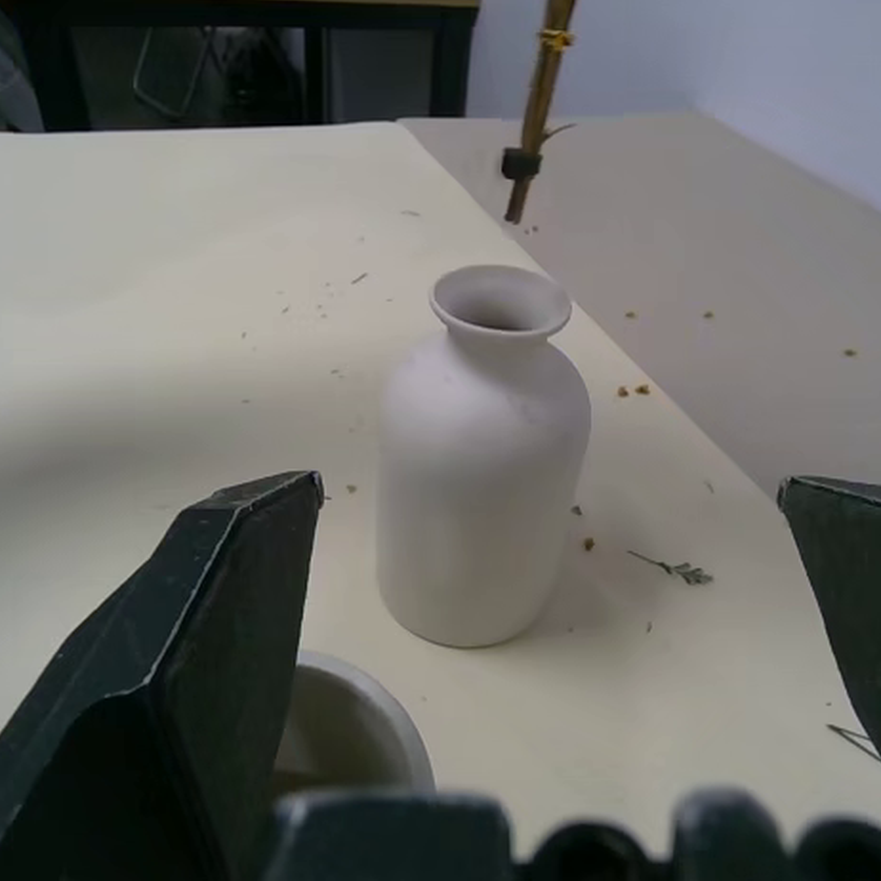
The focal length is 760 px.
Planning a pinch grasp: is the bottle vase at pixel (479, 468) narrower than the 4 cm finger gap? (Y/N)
N
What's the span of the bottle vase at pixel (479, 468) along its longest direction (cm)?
14.4
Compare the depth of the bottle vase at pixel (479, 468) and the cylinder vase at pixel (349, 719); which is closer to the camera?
cylinder vase
